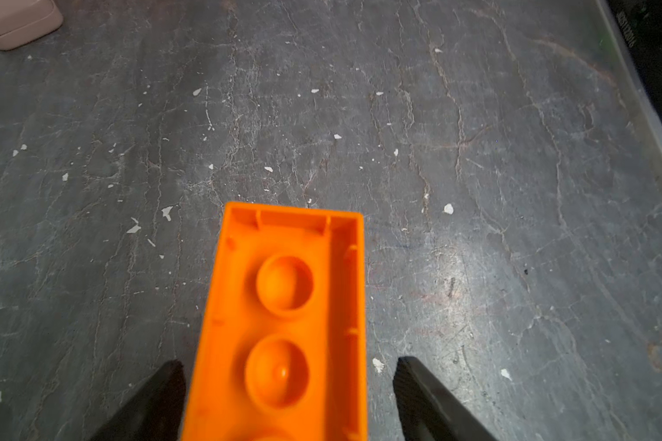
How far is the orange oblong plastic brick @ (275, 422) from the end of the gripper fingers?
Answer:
1.5in
